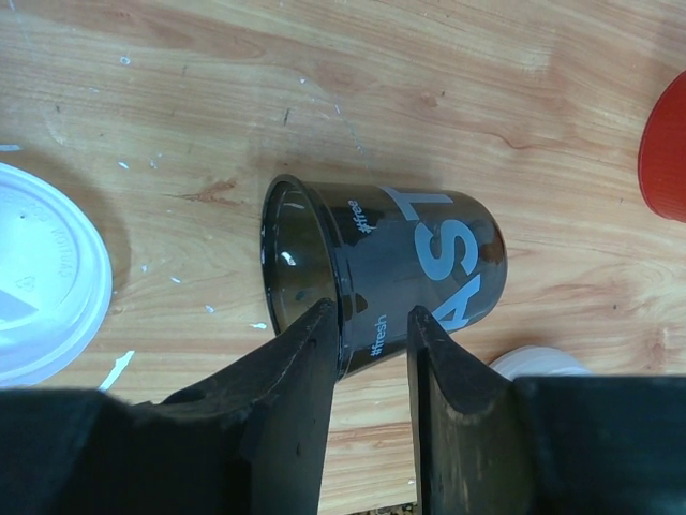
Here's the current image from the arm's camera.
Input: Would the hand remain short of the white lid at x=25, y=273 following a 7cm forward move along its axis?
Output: no
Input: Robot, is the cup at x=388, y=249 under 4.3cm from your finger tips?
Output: yes
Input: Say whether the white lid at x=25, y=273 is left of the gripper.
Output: yes
